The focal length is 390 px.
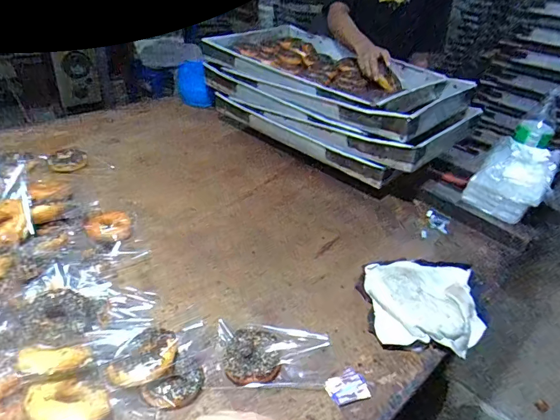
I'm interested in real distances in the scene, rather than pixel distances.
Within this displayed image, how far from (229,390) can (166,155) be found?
0.705 metres

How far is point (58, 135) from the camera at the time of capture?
1144mm

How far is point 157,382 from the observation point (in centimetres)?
54.6

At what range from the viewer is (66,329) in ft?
1.824

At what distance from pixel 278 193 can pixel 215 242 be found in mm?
243

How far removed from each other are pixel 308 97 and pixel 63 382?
0.785 m

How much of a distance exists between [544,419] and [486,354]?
304 mm

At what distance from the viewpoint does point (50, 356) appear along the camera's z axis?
0.508 meters

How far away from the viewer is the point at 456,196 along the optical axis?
37.44 inches

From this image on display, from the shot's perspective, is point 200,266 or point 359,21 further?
point 359,21

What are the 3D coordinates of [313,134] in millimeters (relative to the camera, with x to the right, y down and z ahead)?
(88, -197, 1024)

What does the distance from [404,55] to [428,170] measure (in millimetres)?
600

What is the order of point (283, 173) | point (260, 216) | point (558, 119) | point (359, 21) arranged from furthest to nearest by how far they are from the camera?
point (558, 119) > point (359, 21) > point (283, 173) > point (260, 216)

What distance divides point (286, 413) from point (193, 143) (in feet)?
2.674

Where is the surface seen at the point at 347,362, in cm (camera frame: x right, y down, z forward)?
(10.8, 24.5, 63.1)

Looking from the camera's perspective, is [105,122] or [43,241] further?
[105,122]

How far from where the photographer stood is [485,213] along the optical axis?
3.014ft

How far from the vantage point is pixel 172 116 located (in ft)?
4.201

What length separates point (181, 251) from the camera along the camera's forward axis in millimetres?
804

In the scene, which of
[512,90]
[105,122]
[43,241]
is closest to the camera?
[43,241]

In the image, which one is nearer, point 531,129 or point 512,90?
point 531,129

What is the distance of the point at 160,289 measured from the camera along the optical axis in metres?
0.710

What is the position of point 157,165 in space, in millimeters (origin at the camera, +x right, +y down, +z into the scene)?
(-327, -119, 1052)
